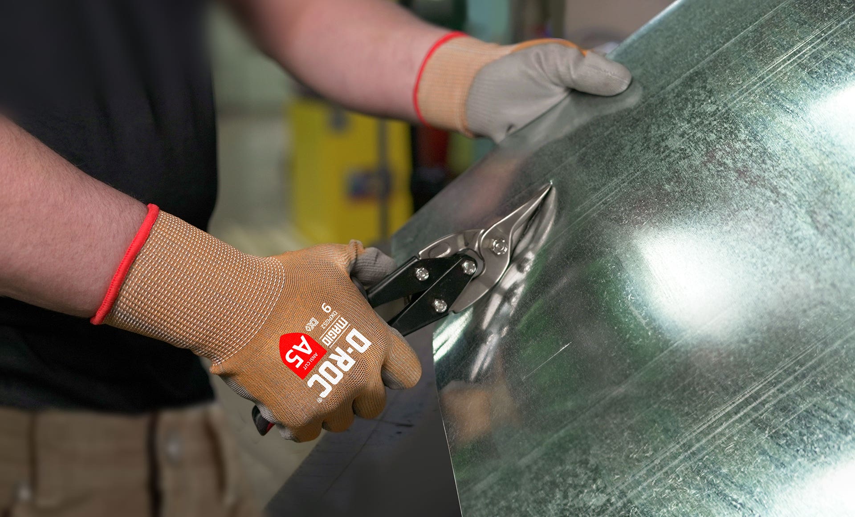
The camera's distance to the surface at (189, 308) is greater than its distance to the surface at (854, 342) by 10 cm.
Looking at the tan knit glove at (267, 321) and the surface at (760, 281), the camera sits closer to the surface at (760, 281).
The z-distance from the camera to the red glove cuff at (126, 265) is 62 cm.
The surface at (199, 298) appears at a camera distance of 64 cm.
